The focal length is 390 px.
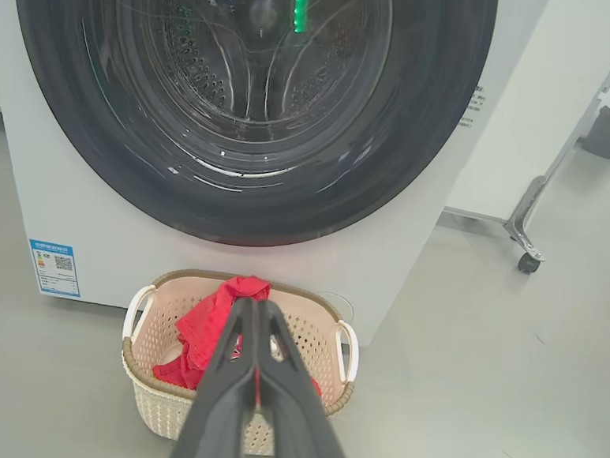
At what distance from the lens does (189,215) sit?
1.573ft

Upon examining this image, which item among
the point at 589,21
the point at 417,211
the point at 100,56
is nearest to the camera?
the point at 100,56

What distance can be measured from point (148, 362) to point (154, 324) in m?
0.048

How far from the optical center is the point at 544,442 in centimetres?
56.2

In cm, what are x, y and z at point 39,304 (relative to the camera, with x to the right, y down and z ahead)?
(-42.6, 11.9, 55.7)

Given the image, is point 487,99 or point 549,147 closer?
point 487,99

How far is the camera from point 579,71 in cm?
99.3

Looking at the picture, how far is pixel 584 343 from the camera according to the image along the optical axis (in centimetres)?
81.1

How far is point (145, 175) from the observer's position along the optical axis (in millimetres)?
453

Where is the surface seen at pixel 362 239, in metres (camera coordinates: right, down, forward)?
(0.081, 0.016, 0.563)

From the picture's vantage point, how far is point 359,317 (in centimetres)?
63.0

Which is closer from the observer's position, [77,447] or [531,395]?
[77,447]

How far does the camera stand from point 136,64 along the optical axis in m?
0.429

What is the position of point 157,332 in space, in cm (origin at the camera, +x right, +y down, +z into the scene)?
(-18.6, 13.1, 46.1)

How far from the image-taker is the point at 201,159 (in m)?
0.476

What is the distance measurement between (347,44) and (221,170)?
0.198m

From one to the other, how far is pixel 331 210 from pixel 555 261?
2.986ft

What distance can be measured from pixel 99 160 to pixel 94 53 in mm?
115

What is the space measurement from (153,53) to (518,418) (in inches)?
27.88

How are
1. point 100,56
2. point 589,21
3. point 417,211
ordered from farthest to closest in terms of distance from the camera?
point 589,21, point 417,211, point 100,56

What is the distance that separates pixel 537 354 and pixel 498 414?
0.210 m

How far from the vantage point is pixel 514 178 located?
44.36 inches

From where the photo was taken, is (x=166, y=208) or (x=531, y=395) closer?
(x=166, y=208)
